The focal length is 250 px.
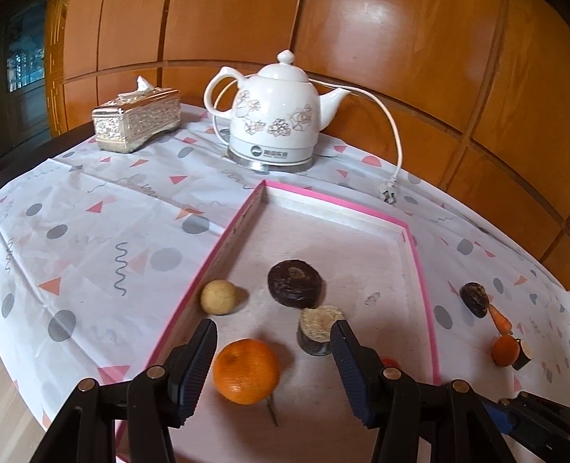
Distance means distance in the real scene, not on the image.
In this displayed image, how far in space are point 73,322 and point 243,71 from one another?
56.7 centimetres

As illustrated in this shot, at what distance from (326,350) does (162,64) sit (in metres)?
0.76

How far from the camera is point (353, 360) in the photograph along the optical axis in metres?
0.08

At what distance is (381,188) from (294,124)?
17.1 cm

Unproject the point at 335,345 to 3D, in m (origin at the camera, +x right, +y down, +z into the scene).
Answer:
(0.025, 0.053, 0.107)

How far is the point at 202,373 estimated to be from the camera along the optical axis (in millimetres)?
82

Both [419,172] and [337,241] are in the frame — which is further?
[419,172]

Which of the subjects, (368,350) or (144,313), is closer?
(368,350)

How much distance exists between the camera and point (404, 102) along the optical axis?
39.9 cm

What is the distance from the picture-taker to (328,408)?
133 millimetres

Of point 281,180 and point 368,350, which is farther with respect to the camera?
point 281,180

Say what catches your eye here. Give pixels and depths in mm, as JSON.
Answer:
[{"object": "pink tray", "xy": [416, 270], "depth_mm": 225}]

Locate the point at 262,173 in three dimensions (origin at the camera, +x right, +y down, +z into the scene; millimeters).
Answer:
(-34, -90, 378)

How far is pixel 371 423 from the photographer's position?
0.187 feet

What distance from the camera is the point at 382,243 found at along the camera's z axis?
0.941 ft

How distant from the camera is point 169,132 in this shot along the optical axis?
0.47 meters

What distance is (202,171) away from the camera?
34.9 centimetres

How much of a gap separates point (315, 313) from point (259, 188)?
16.7 centimetres
